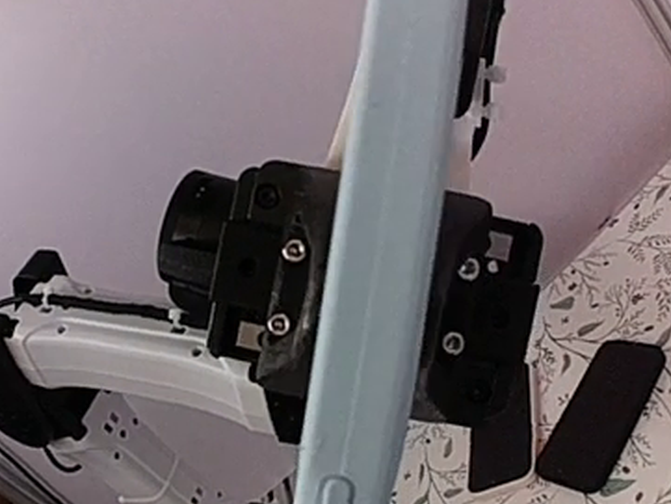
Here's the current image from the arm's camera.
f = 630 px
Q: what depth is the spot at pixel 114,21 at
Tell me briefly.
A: Roughly 60.5 centimeters from the viewpoint.
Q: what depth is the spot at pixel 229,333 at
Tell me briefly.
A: Roughly 20.4 centimeters from the viewpoint.
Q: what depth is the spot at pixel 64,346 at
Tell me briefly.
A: Roughly 35.6 centimeters from the viewpoint.
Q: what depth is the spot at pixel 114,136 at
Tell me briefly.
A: Roughly 64.0 centimeters from the viewpoint.
